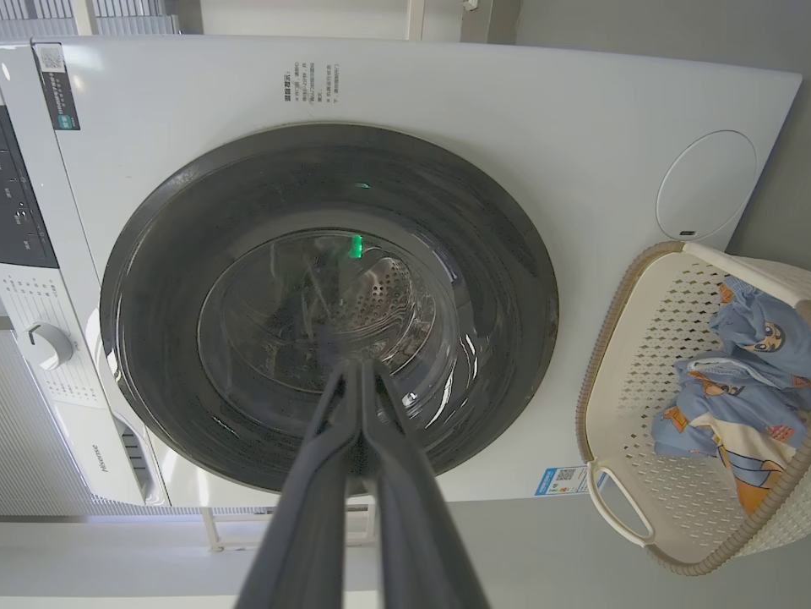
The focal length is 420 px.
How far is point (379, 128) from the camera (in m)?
0.323
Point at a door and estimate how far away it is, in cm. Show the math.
Pixel: (144, 278)
Endpoints: (103, 330), (554, 276)
Apparent span = √((554 − 103)² + (330 − 276)²) = 454 px
True span ≈ 42.6 cm
Distance from the camera = focal length × true span / apparent span = 420 × 42.6 / 454 = 39.4 cm
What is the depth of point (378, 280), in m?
0.476
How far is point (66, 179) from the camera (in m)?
0.363
